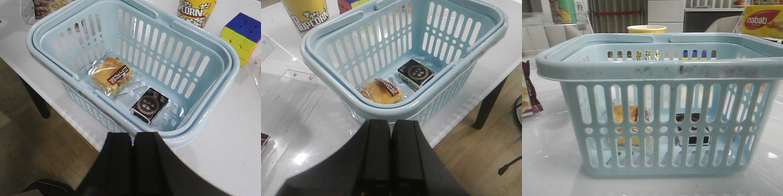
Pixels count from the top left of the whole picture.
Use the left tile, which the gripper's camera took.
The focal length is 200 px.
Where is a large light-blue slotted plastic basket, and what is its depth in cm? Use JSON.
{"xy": [212, 88], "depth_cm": 28.8}
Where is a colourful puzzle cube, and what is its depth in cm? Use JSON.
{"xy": [241, 37], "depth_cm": 50.3}
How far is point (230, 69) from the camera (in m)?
0.310
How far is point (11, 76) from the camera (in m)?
1.461
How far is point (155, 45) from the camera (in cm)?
43.2
